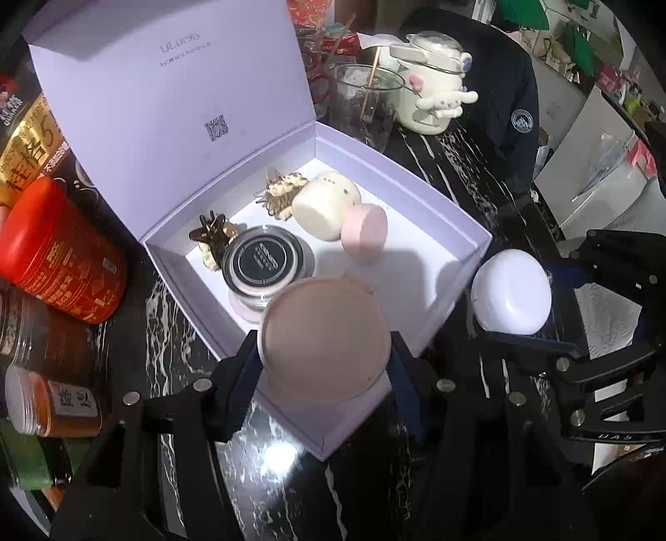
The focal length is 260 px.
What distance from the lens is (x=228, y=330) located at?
203 millimetres

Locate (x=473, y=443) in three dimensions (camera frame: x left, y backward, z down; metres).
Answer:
(-0.037, -0.044, 0.044)

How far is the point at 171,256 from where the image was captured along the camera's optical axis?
0.22 metres

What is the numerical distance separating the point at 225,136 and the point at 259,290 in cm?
13.8

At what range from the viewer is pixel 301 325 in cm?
10.7

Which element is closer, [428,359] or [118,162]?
[118,162]

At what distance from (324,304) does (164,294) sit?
19.9cm

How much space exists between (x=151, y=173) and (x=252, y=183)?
0.11 meters

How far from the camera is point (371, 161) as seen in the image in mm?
243

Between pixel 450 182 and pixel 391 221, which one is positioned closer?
pixel 391 221

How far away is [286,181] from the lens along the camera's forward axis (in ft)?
0.74

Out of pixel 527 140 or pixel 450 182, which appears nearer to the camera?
pixel 450 182

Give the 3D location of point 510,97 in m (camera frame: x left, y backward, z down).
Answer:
(-0.365, -0.319, -0.333)

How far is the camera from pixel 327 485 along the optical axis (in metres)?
0.15

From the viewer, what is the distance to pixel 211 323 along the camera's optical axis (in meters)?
0.19

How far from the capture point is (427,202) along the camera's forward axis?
0.23 meters

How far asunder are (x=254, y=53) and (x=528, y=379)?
1.358 ft

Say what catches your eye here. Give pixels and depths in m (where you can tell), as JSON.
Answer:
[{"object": "white case", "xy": [511, 291]}, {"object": "black-lidded jar", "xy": [267, 266], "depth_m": 0.188}, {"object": "open lilac gift box", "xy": [466, 233], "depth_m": 0.210}, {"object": "round pink compact", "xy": [324, 341], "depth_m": 0.104}, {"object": "black marble counter", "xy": [441, 158], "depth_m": 0.315}]
